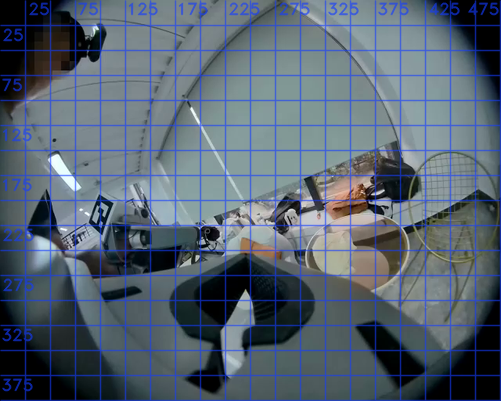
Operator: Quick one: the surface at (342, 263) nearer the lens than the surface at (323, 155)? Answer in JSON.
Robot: {"result": true}
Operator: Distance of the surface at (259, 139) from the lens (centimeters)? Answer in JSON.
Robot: {"result_cm": 113.5}
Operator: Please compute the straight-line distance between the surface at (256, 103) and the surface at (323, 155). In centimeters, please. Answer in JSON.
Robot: {"result_cm": 80.3}
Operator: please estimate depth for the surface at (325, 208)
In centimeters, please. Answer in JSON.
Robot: {"result_cm": 104.1}
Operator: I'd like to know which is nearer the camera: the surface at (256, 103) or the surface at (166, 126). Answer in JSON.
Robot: {"result": "surface at (256, 103)"}
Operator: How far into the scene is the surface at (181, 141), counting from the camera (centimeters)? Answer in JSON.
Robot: {"result_cm": 174.8}
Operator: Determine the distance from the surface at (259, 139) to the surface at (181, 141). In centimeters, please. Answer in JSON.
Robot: {"result_cm": 141.3}
